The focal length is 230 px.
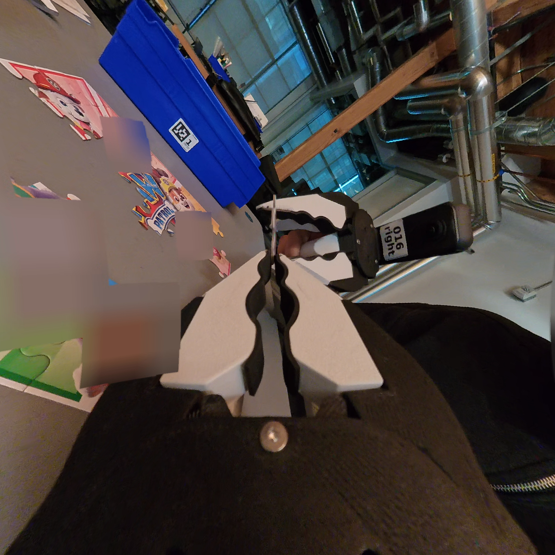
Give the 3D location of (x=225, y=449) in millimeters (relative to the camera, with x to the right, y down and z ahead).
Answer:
(-11, 35, 48)

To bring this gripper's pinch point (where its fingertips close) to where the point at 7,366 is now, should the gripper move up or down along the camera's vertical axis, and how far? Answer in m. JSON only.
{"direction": "down", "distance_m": 0.051}

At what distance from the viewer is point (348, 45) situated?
13.396 ft

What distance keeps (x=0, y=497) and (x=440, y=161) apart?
4173 millimetres

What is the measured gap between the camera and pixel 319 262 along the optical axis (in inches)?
7.48

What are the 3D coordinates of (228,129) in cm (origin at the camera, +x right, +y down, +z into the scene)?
(-8.1, -24.4, 38.4)

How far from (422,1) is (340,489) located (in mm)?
3401

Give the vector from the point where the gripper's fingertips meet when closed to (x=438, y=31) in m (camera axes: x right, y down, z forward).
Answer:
(1.738, -2.638, 2.363)

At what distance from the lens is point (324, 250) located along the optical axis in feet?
0.803

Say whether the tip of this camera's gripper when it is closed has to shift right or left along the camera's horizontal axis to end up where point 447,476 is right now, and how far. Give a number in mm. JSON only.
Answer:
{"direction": "right", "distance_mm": 34}

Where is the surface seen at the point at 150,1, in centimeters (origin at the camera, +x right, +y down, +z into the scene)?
(-162.2, -351.9, 296.7)

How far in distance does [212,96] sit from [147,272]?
1.705 ft

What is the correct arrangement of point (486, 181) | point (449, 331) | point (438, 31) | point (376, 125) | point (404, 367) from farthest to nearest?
point (376, 125), point (438, 31), point (486, 181), point (449, 331), point (404, 367)

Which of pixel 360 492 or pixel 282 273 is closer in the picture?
pixel 360 492

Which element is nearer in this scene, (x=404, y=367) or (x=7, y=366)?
(x=404, y=367)

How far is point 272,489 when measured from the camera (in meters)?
0.043

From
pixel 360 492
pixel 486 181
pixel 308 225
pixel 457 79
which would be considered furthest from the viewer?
pixel 486 181

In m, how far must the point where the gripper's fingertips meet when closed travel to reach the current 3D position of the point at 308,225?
0.086

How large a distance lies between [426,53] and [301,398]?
11.229ft

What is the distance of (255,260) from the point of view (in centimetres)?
12.0

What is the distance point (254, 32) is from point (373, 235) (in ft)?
23.173

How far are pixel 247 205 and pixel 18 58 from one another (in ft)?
6.267

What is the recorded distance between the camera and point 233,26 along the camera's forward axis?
489.7 cm

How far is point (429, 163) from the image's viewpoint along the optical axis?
3278 millimetres

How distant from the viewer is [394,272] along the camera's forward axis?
296.0cm

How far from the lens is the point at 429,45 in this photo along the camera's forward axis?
2.274m
